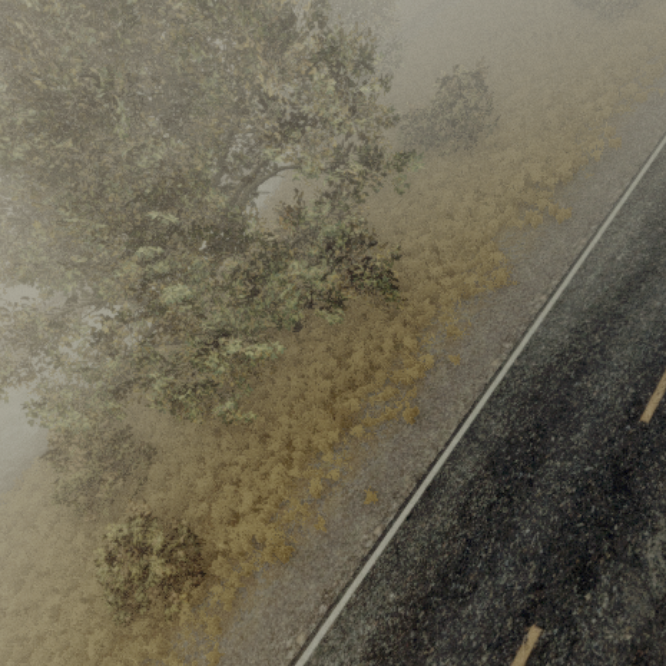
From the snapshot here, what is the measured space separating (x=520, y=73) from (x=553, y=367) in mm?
22468

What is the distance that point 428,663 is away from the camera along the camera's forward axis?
28.8 feet

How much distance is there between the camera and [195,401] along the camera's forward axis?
14057 millimetres

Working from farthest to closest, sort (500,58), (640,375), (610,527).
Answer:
(500,58)
(640,375)
(610,527)

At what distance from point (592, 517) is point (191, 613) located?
999 cm

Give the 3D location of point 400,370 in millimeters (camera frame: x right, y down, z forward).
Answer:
(2130, 1185, 14351)

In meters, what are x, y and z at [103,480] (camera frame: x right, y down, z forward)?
(-7.31, 4.73, 14.66)

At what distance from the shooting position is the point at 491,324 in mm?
14742

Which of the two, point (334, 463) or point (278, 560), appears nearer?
point (278, 560)

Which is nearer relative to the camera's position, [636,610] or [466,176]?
[636,610]

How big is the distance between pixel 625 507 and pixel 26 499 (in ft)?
66.8

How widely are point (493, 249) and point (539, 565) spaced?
1133 cm

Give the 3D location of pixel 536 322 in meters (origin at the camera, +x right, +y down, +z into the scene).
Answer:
(6.19, -0.29, 13.82)

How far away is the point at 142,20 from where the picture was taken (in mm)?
8945

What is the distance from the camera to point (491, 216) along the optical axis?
62.5ft

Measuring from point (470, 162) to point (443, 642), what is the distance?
67.3ft

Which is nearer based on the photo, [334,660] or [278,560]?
[334,660]

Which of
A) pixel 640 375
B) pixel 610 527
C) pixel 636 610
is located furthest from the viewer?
pixel 640 375

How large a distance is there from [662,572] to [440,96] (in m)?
21.6

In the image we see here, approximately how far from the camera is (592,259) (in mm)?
14663

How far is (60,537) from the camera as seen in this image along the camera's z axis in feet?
50.7

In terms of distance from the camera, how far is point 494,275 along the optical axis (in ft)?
51.8
